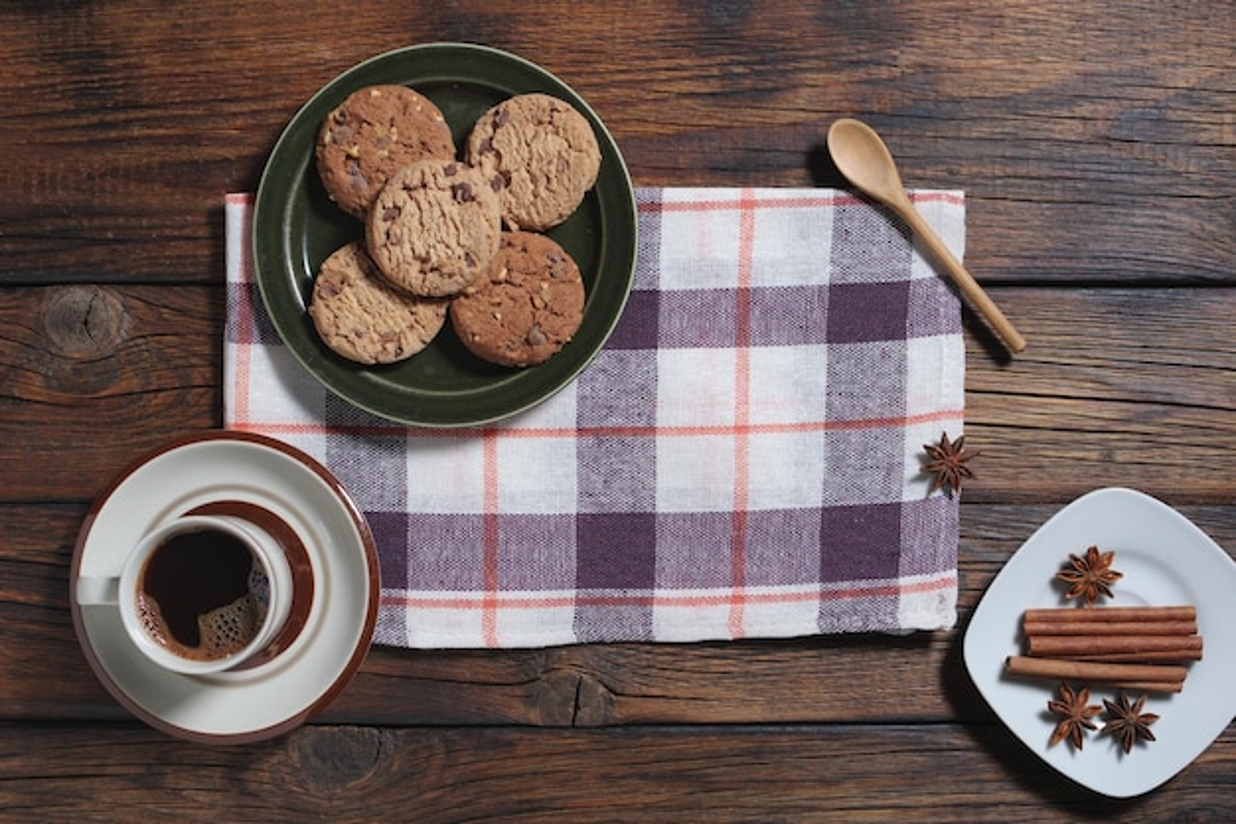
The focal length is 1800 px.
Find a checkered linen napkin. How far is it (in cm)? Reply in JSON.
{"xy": [674, 443], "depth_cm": 86.4}
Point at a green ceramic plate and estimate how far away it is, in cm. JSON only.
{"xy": [324, 230], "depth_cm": 83.9}
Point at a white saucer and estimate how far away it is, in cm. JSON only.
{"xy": [326, 617], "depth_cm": 82.9}
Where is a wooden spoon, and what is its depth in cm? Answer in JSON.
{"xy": [893, 194], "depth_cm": 85.5}
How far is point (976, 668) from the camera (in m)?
0.87
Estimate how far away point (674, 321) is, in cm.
86.1
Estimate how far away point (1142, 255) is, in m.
0.88
